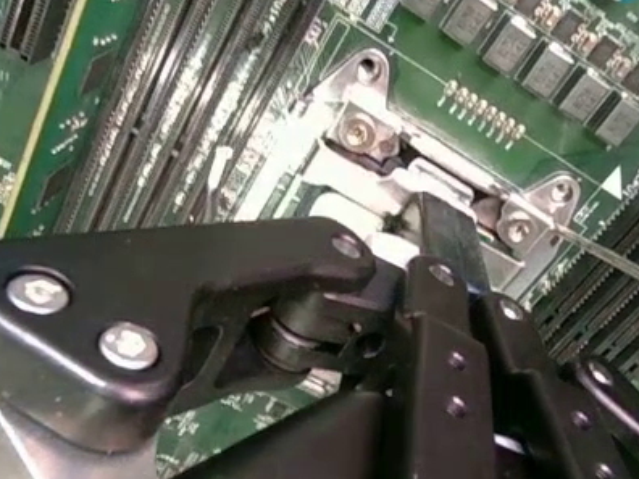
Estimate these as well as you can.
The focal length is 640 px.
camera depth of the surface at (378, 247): 13.3 centimeters.
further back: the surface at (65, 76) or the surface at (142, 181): The surface at (142, 181).
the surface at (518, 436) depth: 9.4 centimeters.
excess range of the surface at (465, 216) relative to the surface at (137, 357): 8.2 centimeters.
